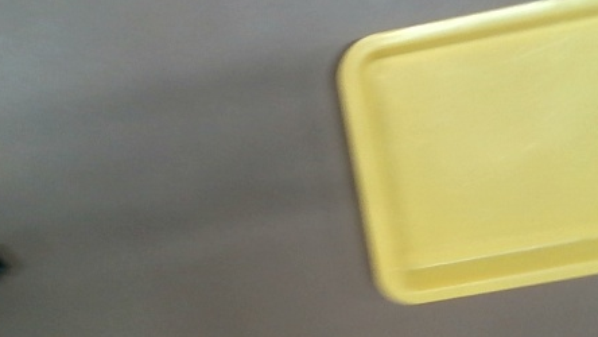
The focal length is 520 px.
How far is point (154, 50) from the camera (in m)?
0.475
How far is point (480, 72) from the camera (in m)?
0.478
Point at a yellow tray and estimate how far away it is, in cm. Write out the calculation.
Pixel: (544, 140)
Edge pixels: (529, 4), (580, 276)
Apparent span = √((580 − 529)² + (276 − 4)²) = 277 px
Actual span ≈ 26.3 cm
Depth = focal length × actual span / apparent span = 520 × 26.3 / 277 = 49.4 cm
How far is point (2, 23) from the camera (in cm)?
46.9
